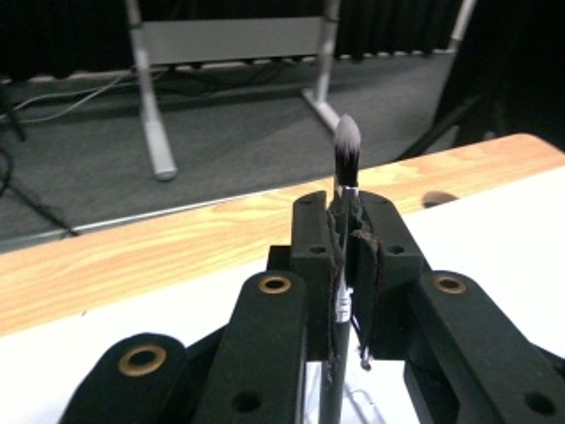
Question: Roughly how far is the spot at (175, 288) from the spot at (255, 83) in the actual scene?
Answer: 179.8 cm

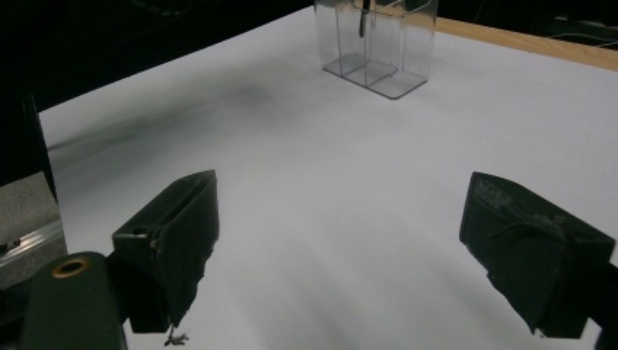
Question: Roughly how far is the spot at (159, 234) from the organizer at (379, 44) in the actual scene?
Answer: 29.8 cm

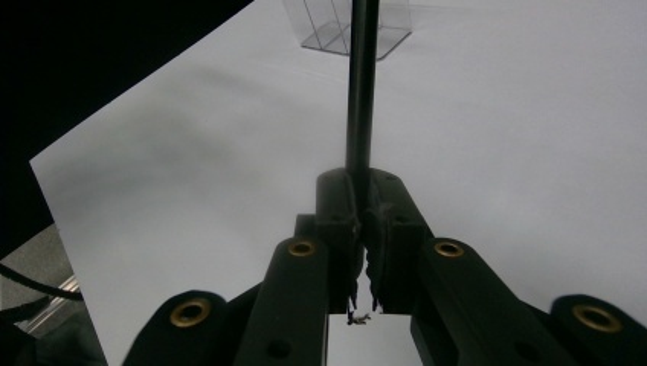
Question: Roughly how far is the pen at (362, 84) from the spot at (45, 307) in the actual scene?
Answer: 154.8 cm

